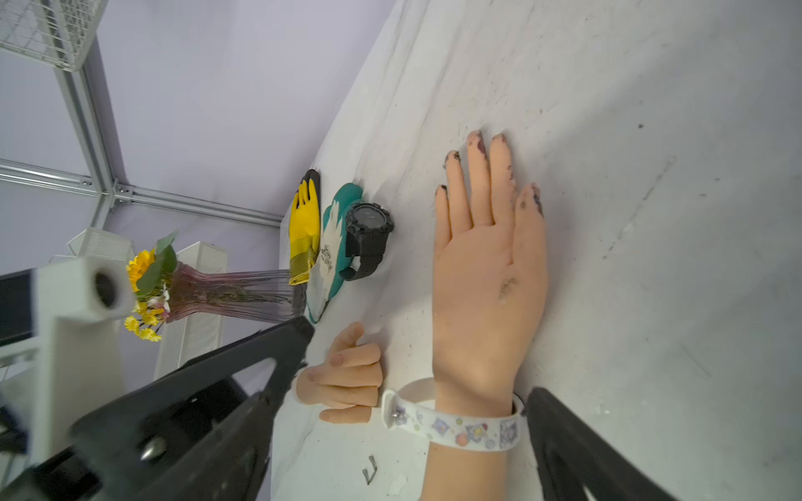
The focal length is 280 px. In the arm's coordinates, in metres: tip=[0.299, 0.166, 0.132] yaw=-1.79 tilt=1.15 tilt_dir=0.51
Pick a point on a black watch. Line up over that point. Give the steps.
Black watch: at (368, 230)
Going straight down, the gripper lands at: (573, 378)
Offset right in the picture ≈ -0.168 m
Offset up in the picture ≈ 0.121 m
Picture right, in the arm's axes = (cos(yaw), sin(yaw)) = (cos(-1.79), sin(-1.79)) = (-0.217, -0.976)
Picture up, in the arm's axes = (-sin(yaw), cos(yaw)) = (0.976, -0.217)
Move = offset right · picture right + offset up · picture up = -0.168 · (-0.217, -0.976) + 0.121 · (0.976, -0.217) = (0.155, 0.138) m
New position = tip + move = (0.299, 0.166) + (0.155, 0.138) = (0.454, 0.304) m
Distance to move = √(0.155² + 0.138²) = 0.208 m
Lined up already (within 0.02 m)? 0.208 ≥ 0.02, so no
